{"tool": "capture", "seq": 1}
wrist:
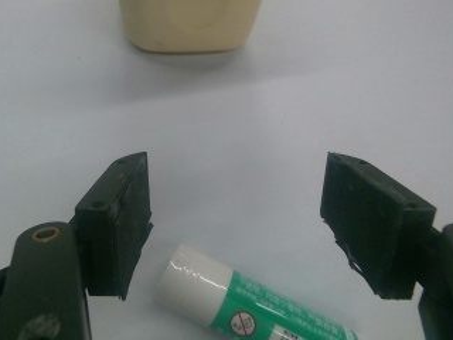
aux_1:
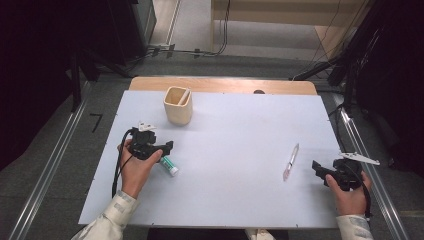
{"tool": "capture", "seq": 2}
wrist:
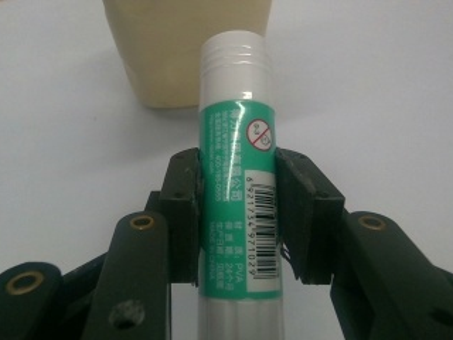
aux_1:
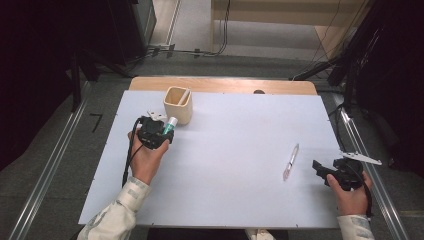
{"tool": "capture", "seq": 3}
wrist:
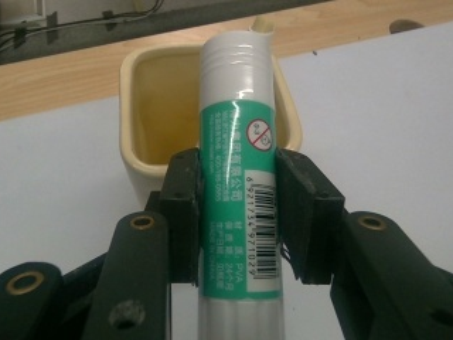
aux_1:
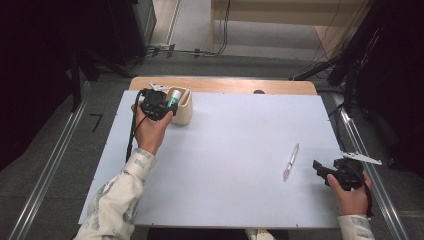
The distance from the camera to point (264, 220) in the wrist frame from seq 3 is 9.2 cm.
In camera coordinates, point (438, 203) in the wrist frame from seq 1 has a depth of 18.7 cm.
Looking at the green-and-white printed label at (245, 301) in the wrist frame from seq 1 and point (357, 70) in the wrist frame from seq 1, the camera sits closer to the green-and-white printed label at (245, 301) in the wrist frame from seq 1.
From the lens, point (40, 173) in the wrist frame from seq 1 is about 15.2 cm away.
